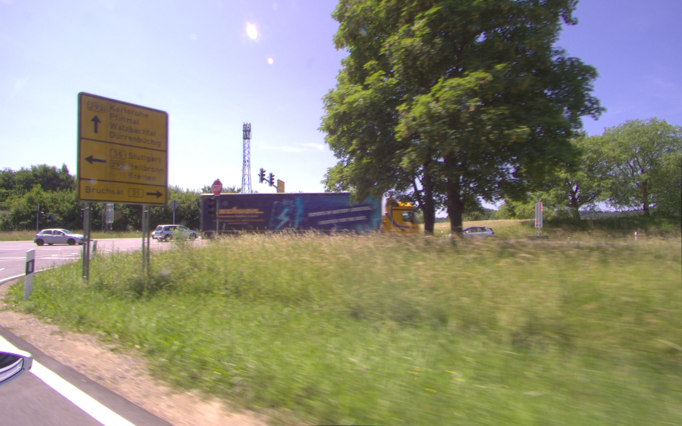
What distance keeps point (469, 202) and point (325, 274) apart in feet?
32.7

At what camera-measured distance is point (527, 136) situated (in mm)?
8876

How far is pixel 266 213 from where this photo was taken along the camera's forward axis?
26112 millimetres

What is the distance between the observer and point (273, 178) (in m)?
34.9

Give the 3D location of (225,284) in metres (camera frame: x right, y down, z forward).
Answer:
(-2.47, 1.33, 7.45)

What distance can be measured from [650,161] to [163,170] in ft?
176

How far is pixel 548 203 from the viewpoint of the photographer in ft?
138

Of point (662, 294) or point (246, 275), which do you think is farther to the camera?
point (246, 275)

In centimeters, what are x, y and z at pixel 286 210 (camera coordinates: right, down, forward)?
(-408, -64, 2603)

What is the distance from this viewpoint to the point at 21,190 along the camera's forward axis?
193ft

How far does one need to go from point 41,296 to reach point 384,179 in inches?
386

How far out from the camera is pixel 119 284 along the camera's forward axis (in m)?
7.08

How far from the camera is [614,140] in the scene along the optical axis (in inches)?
1652

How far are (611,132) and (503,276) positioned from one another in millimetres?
55448

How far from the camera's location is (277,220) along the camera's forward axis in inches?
1025

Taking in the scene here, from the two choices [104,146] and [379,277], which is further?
[104,146]

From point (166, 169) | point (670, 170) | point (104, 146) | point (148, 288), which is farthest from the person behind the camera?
point (670, 170)

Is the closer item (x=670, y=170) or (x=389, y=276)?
(x=389, y=276)

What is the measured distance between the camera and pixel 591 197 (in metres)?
44.3

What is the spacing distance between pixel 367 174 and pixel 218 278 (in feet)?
25.9

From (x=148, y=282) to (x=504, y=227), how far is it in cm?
4568

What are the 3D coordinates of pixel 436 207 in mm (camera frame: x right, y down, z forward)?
(5077, -602, 18562)

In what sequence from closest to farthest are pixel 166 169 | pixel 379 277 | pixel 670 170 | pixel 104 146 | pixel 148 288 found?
pixel 379 277
pixel 148 288
pixel 104 146
pixel 166 169
pixel 670 170
